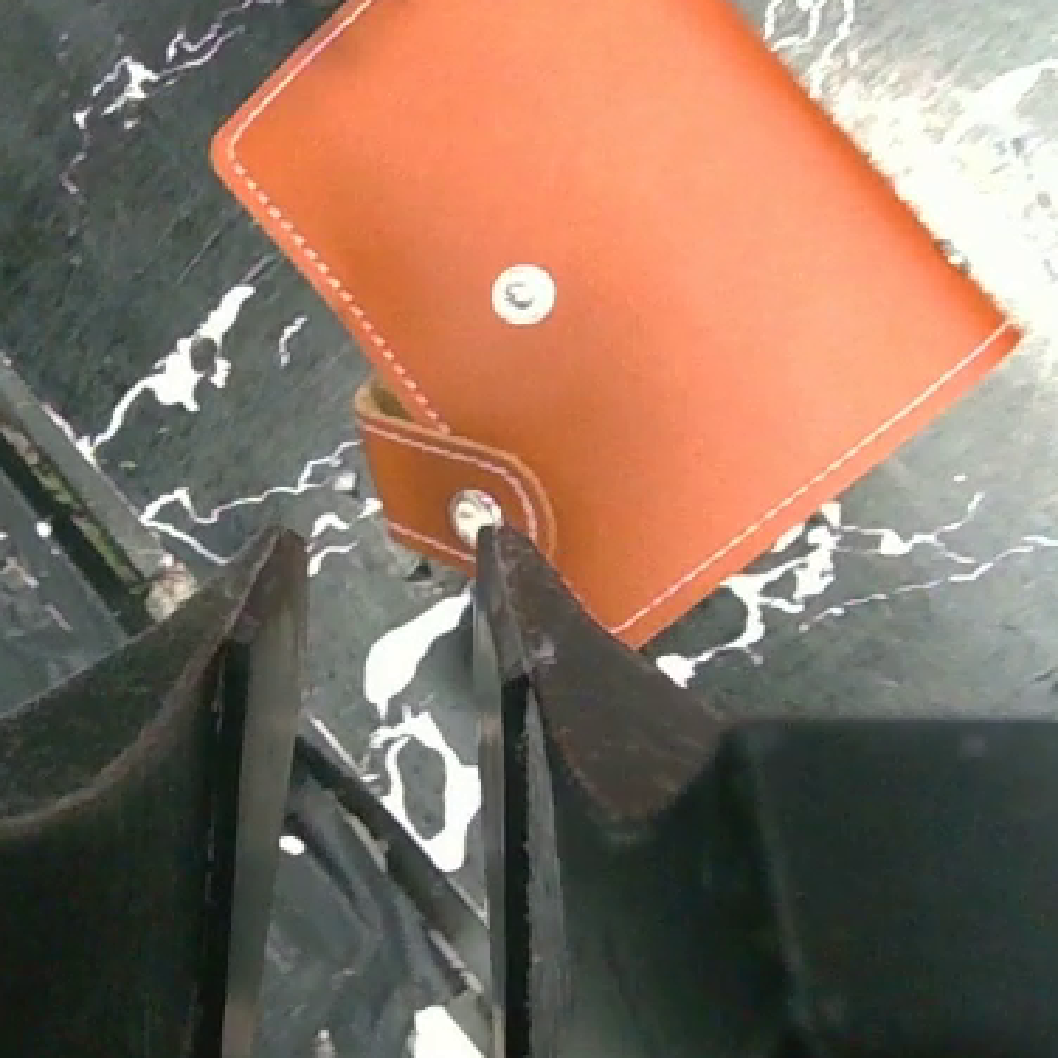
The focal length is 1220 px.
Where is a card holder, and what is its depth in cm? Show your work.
Location: (657, 305)
Opposite edges: (365, 445), (791, 77)
Size in the image = √((791 − 365)² + (445 − 77)²) = 563 px
Physical size ≈ 8.6 cm
Depth = focal length × physical size ÷ size in the image = 1220 × 8.6 ÷ 563 = 18.6 cm
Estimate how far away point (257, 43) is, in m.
0.213
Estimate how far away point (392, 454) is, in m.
0.194
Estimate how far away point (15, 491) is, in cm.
23.3
